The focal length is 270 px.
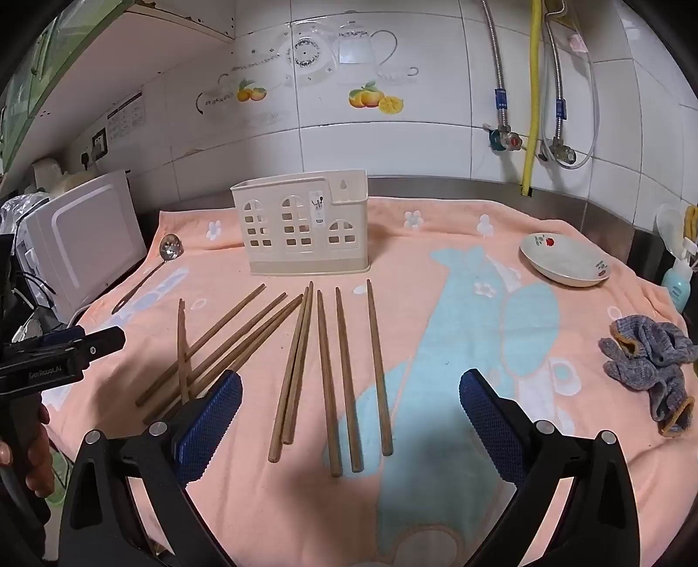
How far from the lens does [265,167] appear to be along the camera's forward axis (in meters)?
0.49

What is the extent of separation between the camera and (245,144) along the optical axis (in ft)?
1.51

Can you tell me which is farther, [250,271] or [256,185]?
[250,271]

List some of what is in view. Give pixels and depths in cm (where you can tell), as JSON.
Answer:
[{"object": "grey cloth", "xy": [655, 362]}, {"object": "holder", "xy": [301, 227], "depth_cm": 35.9}, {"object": "small dish", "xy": [563, 262], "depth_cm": 36.5}]

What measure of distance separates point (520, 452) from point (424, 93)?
0.53 meters

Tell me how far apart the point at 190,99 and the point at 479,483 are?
0.76 metres

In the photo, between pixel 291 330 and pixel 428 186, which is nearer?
pixel 291 330

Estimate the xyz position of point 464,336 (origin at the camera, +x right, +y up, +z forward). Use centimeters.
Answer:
(12.4, -4.1, 26.6)

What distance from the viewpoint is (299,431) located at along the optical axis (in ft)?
0.62

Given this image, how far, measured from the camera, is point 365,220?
0.36m

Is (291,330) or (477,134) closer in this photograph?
(291,330)

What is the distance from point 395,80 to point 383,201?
24.3 centimetres

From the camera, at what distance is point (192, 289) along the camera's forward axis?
391mm

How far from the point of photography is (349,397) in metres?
0.21

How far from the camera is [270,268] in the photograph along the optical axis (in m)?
0.40

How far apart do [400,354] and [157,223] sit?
656 mm

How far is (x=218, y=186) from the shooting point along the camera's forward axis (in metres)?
0.52

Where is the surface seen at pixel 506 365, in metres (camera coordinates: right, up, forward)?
(0.154, -0.067, 0.223)
